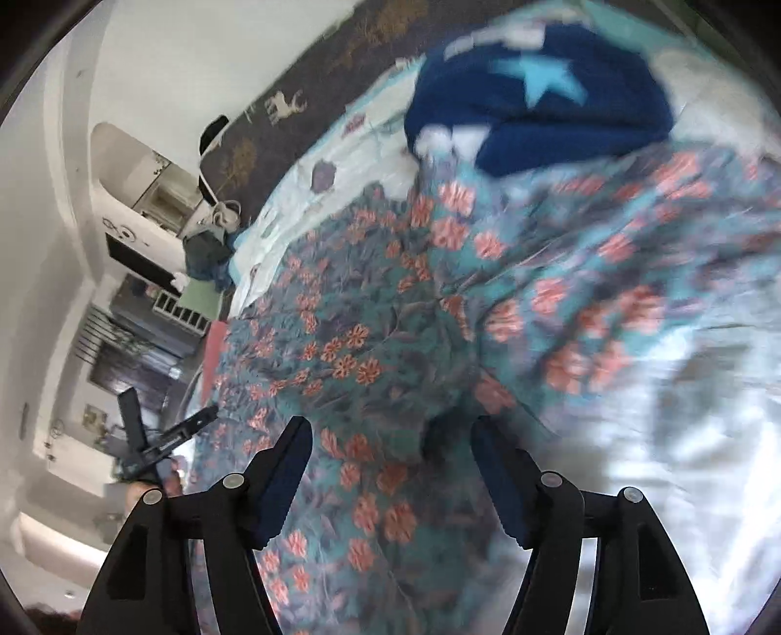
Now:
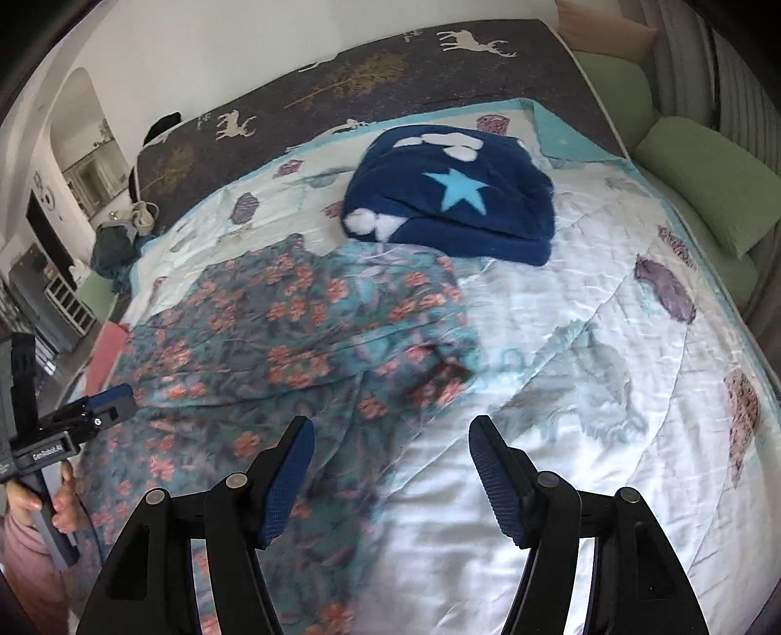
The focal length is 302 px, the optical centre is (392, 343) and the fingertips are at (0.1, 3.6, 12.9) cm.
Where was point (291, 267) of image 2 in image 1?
[373, 220]
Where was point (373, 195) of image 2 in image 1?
[438, 108]
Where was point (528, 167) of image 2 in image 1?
[605, 45]
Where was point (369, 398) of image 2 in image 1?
[489, 380]
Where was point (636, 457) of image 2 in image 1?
out of view
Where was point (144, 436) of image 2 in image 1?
[242, 438]
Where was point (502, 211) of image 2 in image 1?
[603, 91]
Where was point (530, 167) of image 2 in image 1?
[607, 45]
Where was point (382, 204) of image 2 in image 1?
[452, 113]
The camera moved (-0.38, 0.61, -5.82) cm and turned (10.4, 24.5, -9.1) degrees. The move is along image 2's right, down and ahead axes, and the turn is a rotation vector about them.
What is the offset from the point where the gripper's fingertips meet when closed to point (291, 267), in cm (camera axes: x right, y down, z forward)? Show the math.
Match in image 1: (373, 220)
Lens distortion: too large to triangulate
Estimated depth ≈ 31.6 cm
Right of the camera ≈ -11.3 cm
Down from the camera ≈ -8.5 cm
Offset = (right, down, depth) − fingertips = (-11.3, -8.5, 31.6) − (0.1, 3.6, 12.9) = (-11.4, -12.1, 18.7) cm
Is that point where the fingertips would close? no
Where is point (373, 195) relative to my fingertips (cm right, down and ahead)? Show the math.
Match in image 1: (438, 108)
Lens distortion: too large to triangulate
Estimated depth ≈ 23.8 cm
Right of the camera ≈ -1.7 cm
Down from the camera ≈ -12.9 cm
Offset = (right, down, depth) − fingertips = (-1.7, -12.9, 23.8) − (0.1, 3.6, 12.9) = (-1.8, -16.5, 10.9) cm
Is that point where the fingertips would close? no
